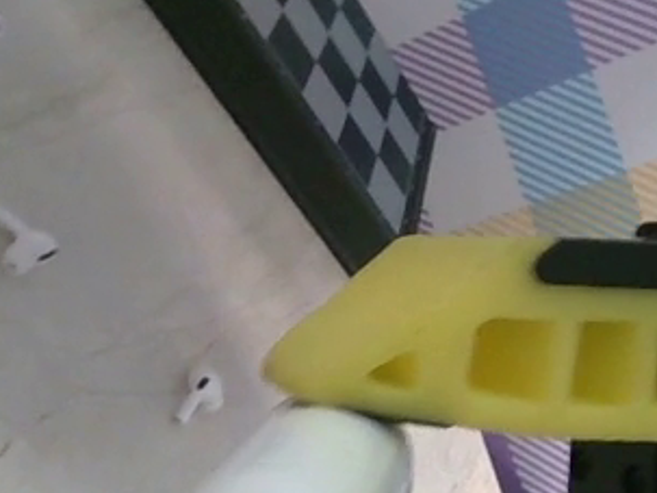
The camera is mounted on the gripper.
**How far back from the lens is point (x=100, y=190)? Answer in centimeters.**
40.5

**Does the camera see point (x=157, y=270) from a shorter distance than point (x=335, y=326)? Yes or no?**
no

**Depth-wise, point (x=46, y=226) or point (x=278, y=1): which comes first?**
point (x=46, y=226)

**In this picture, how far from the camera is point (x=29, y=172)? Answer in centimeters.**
37.0

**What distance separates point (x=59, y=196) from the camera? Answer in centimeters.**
38.1

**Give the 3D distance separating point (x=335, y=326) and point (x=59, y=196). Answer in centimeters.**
29.7

